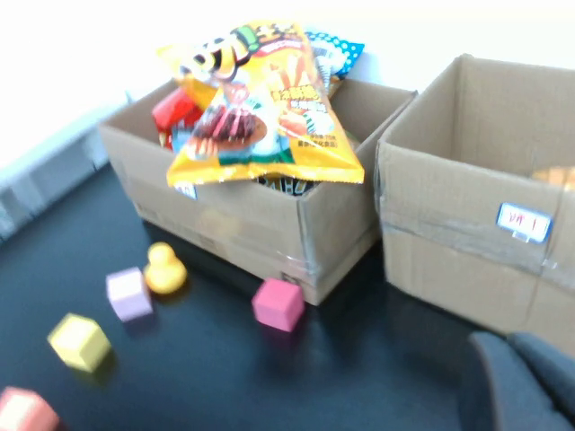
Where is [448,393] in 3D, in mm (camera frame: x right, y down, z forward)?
(145, 148, 489)

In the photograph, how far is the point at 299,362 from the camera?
0.533 metres

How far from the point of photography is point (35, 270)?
69.0cm

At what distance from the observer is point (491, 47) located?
1.813 feet

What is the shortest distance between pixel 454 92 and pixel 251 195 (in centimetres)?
24.4

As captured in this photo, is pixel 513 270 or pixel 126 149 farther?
pixel 126 149

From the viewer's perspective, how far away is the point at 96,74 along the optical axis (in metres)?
0.962

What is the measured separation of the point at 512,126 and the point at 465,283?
18.1 centimetres

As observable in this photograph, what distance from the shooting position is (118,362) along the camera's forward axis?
0.565 m

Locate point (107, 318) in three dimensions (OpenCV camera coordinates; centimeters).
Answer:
(-20.0, 10.2, 61.3)

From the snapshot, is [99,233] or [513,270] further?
[99,233]

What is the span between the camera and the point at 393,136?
48.8cm

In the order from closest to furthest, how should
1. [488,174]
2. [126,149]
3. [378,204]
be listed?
[488,174]
[378,204]
[126,149]

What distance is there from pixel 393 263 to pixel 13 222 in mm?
550

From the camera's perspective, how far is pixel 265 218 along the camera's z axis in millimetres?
523

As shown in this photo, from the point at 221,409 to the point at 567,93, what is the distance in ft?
1.438

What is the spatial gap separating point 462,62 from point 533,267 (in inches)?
9.21

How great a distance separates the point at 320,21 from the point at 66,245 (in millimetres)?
430

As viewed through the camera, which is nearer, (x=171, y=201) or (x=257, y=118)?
(x=257, y=118)

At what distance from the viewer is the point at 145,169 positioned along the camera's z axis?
618 mm

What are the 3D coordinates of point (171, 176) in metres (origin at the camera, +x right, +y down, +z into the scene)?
(-0.102, -0.045, 0.483)

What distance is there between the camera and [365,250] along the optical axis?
24.35 inches

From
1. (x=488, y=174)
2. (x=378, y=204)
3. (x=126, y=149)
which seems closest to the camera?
(x=488, y=174)
